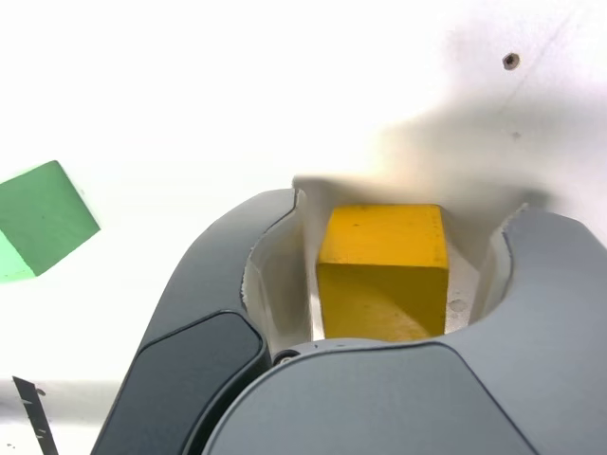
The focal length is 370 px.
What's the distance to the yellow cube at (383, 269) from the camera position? approximately 110 millimetres
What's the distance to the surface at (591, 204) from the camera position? approximately 124 millimetres
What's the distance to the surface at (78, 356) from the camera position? approximately 260 millimetres
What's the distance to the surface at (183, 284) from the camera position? approximately 83 millimetres
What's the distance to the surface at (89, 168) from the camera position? approximately 169 millimetres
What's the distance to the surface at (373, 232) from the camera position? approximately 124 millimetres
